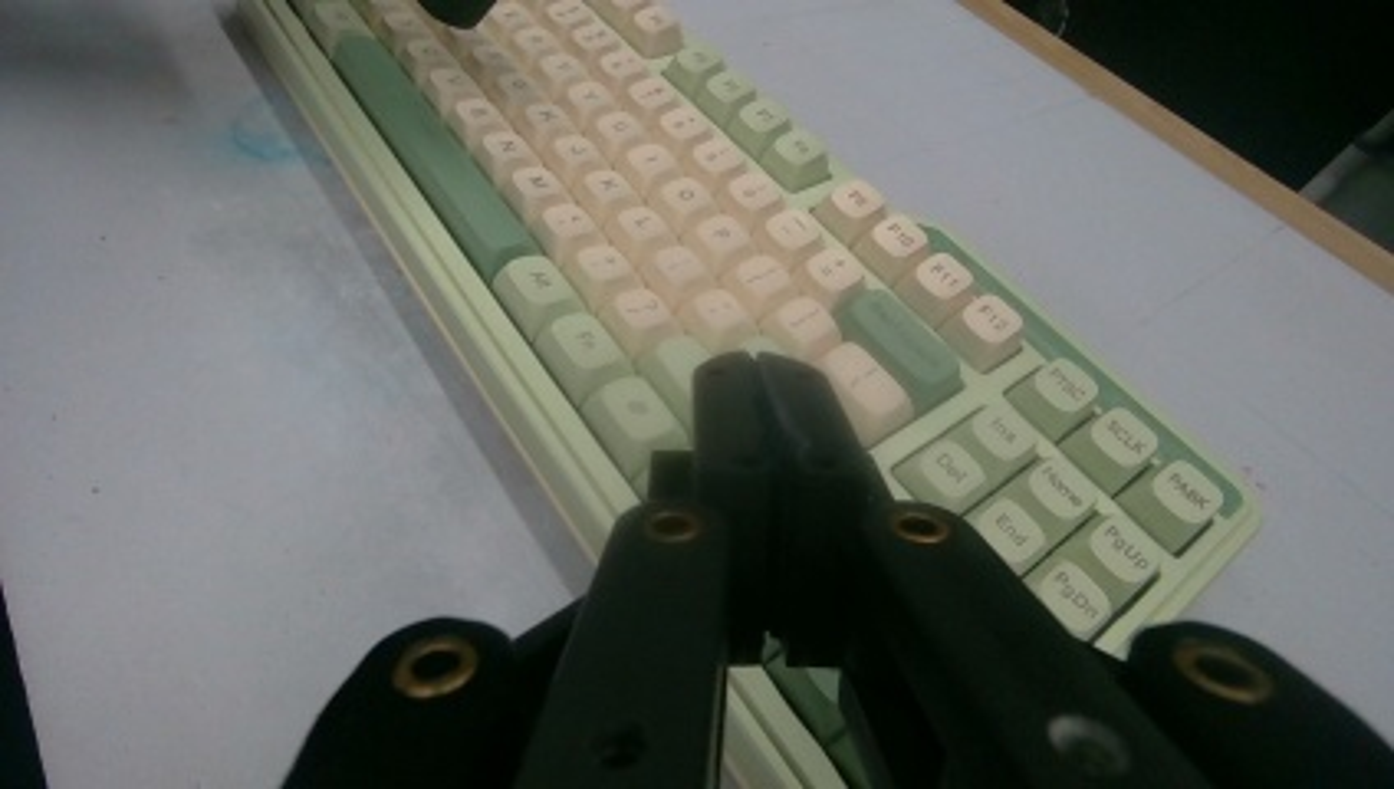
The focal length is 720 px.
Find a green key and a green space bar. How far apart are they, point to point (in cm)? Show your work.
Green key: pixel (879, 320), depth ≈ 19.7 cm
Green space bar: pixel (484, 228), depth ≈ 19.7 cm
Gap in the image plane ≈ 11.2 cm
Depth gap = 19.7 − 19.7 = 0.0 cm
Straight-line distance = √(gap in the image plane² + depth gap²) = √(11.2² + 0.0²) = 11.2 cm
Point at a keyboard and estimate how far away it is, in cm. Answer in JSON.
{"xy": [632, 228], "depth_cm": 20.6}
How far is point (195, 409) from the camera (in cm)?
17.7
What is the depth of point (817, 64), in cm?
35.9
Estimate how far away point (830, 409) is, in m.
0.094
